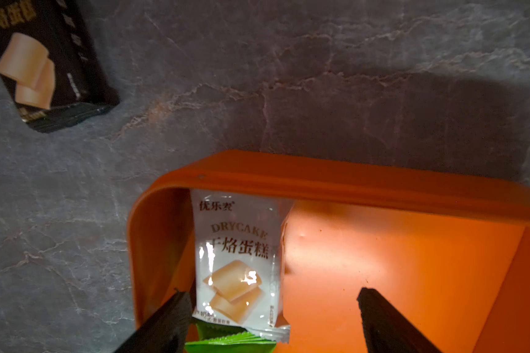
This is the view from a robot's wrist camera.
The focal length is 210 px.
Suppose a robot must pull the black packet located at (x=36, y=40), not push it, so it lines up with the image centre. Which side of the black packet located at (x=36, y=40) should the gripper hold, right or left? Right.
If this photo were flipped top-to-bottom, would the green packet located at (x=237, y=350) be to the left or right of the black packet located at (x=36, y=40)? Right.
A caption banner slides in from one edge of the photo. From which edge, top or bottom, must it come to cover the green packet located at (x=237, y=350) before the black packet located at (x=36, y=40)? Bottom.
